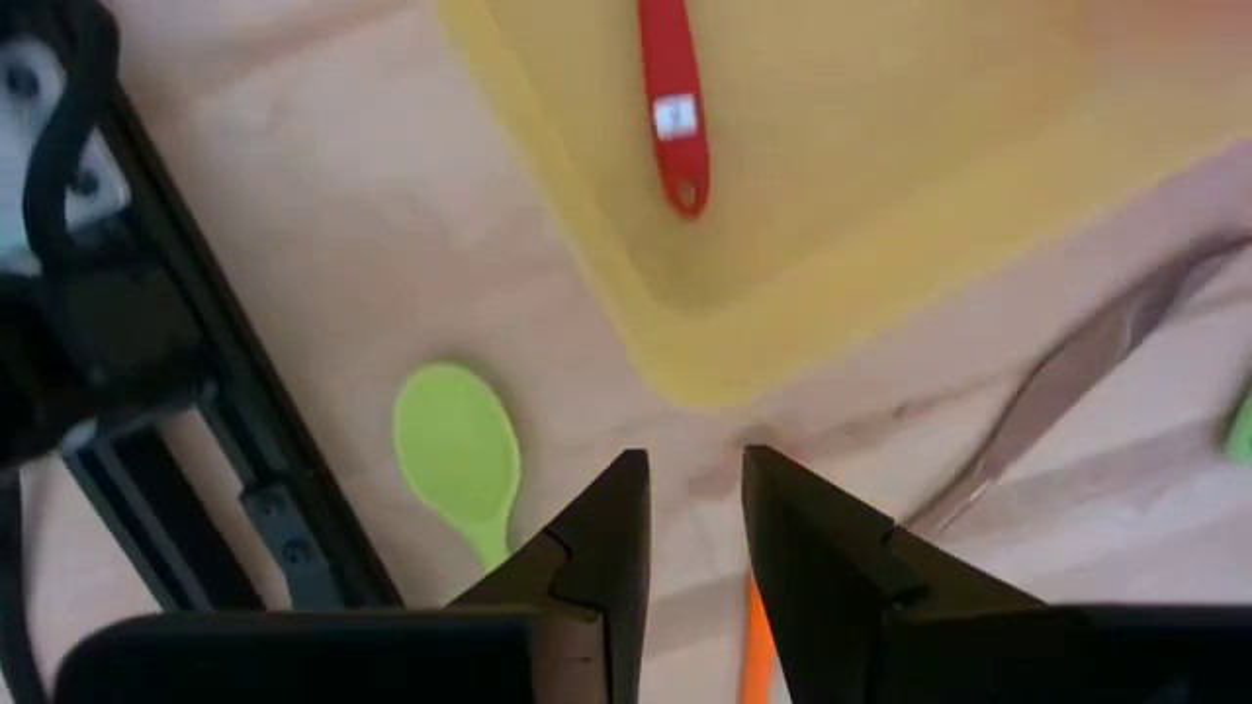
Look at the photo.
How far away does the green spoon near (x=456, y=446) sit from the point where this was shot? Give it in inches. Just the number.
9.4
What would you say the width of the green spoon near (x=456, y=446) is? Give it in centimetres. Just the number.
6.1
